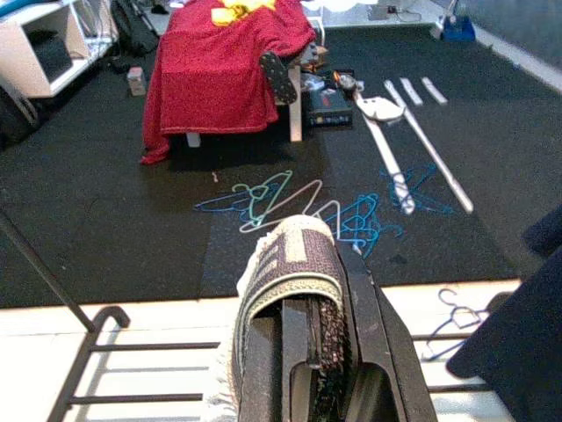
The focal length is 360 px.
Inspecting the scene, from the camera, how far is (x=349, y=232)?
1.12 meters

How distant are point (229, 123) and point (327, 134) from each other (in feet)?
1.65

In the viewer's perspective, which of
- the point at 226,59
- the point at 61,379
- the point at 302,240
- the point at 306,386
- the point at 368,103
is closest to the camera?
the point at 306,386

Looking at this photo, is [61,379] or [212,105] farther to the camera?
[212,105]

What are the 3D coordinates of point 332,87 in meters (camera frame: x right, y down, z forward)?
(0.259, -0.612, 1.811)

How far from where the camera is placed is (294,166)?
4.569 ft

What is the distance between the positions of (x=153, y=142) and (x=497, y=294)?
1.25 m

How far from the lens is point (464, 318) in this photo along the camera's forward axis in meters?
0.90

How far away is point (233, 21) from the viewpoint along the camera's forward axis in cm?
126.8

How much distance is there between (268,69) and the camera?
1.08 metres

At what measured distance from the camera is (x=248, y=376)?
0.07 metres

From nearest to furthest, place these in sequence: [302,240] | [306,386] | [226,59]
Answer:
[306,386], [302,240], [226,59]

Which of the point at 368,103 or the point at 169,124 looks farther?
the point at 368,103

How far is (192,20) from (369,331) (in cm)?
145.1

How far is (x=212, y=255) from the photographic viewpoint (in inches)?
42.12

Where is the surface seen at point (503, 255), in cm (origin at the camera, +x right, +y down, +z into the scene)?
(64.6, 13.6, 103.8)

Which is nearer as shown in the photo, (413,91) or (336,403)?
(336,403)

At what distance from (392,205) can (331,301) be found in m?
1.19

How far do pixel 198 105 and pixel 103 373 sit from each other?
0.83 meters

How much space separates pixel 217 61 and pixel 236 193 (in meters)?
0.45

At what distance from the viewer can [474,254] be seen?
1.04m

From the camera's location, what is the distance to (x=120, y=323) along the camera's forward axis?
2.935 ft

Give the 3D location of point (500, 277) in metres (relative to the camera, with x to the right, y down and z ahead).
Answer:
(0.602, 0.189, 0.983)
